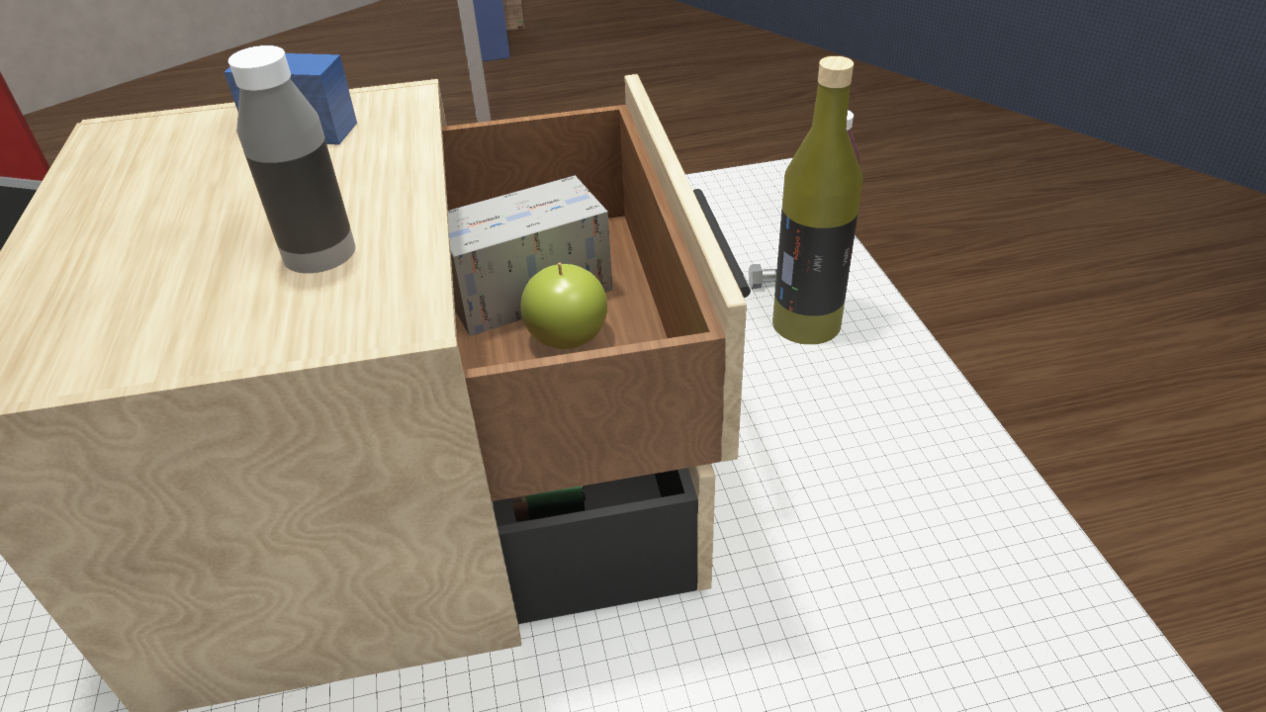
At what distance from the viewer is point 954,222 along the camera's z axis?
2712 mm

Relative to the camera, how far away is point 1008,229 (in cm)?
267.4

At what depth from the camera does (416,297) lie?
54.9 cm

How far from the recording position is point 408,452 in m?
0.558

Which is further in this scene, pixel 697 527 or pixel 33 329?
pixel 697 527

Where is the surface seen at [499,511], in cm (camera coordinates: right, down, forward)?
(-11.9, 14.0, 80.8)

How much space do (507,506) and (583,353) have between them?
29.7cm

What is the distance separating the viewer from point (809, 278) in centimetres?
92.4

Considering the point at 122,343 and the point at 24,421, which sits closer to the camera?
the point at 24,421

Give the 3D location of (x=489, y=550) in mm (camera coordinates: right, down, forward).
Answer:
(-101, 137, 634)

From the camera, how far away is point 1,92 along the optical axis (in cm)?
250.8

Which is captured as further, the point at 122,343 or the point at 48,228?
the point at 48,228

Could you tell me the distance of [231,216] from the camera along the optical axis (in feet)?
2.060

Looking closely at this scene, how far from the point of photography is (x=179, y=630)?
0.626 metres

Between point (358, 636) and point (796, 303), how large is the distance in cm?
53.9

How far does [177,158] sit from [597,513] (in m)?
0.422

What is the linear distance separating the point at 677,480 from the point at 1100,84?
2901 mm
